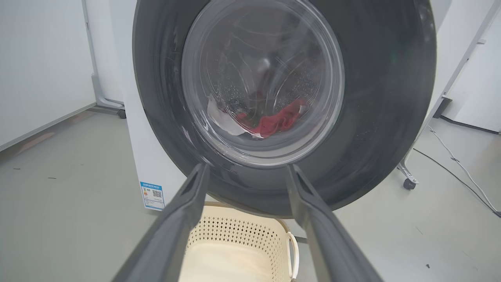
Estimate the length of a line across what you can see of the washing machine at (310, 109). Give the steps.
Actual span: about 50.5 cm
Endpoints: (125, 109), (427, 109)
Span in the image = 427 - 125 = 302 px
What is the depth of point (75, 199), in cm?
50.7
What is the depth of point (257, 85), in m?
0.397
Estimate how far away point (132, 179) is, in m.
0.624
